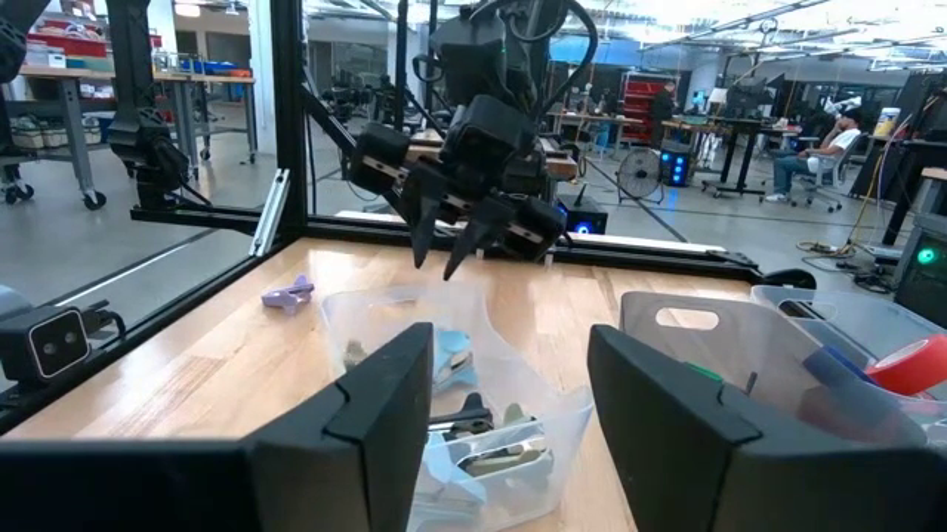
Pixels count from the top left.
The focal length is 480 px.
The blue tape roll at 833,370 lies roughly 0.351 meters from the fingertips.
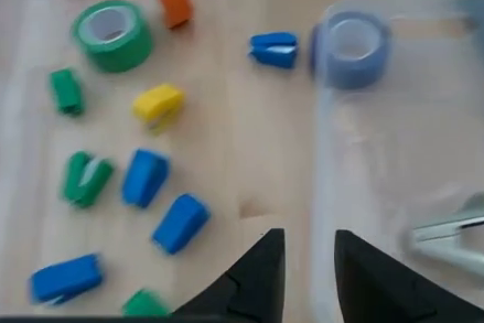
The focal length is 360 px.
The blue tape roll at 355,71 lies roughly 0.199 meters from the fingertips.
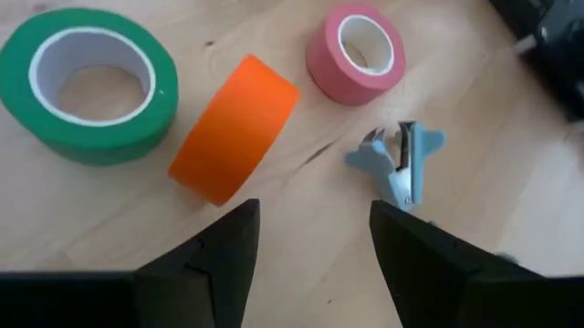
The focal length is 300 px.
The green roll at 71,39 lies roughly 0.119 meters from the fingertips.
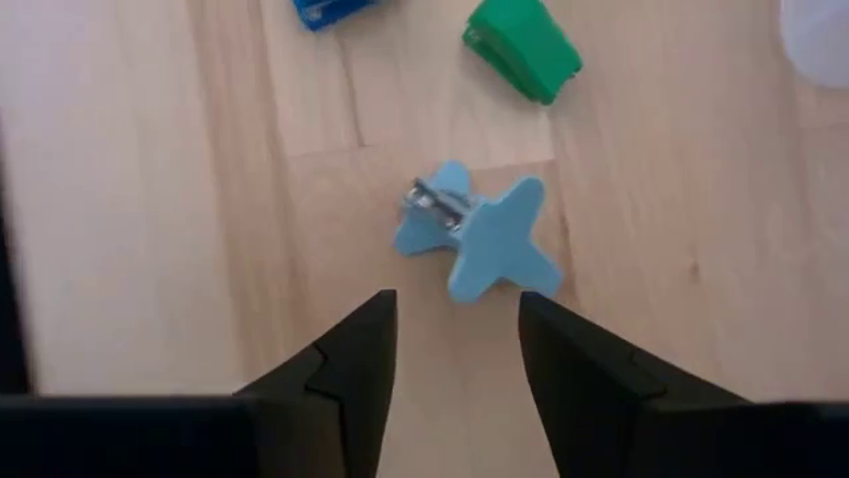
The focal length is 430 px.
The pale blue stapler remover at 470,223 lies roughly 0.023 meters from the fingertips.
